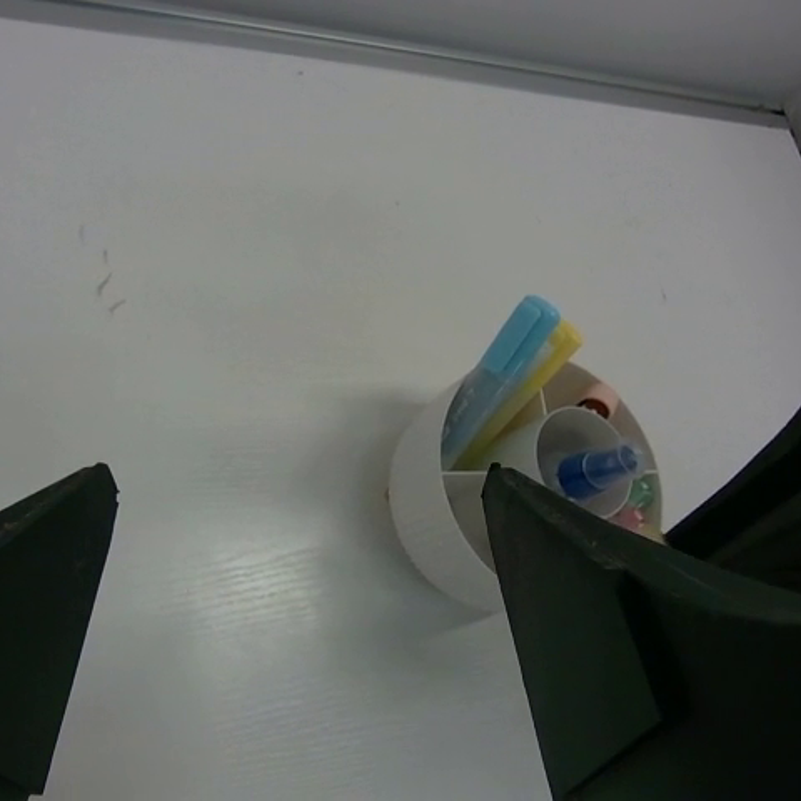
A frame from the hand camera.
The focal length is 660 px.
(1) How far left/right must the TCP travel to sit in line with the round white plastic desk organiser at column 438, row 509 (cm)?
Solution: right 6.7 cm
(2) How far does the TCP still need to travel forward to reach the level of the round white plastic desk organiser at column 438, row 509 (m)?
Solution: 0.098 m
